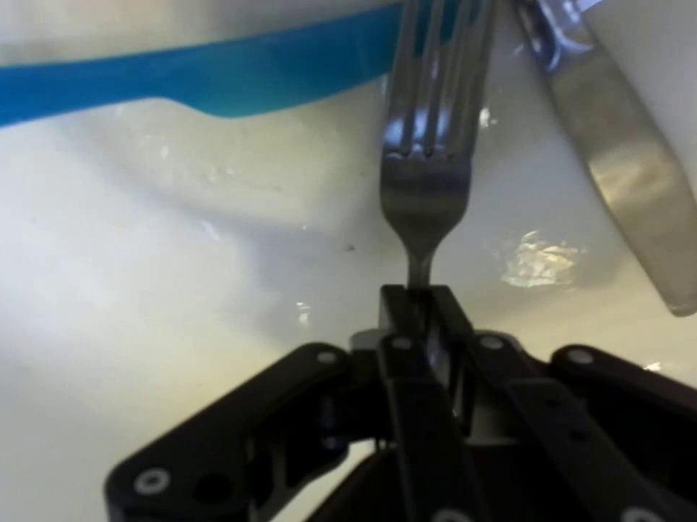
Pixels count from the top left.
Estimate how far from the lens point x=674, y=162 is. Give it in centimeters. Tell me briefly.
From the lens, point x=674, y=162 is about 16.7 cm away.
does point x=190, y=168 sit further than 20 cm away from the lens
No
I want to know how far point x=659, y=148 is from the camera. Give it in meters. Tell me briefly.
Seen from the camera, point x=659, y=148 lies at a depth of 0.163 m.
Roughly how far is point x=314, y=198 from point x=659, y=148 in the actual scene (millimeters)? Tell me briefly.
Between point x=314, y=198 and point x=659, y=148, the distance is 103 mm.
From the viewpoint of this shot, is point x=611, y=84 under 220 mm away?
Yes
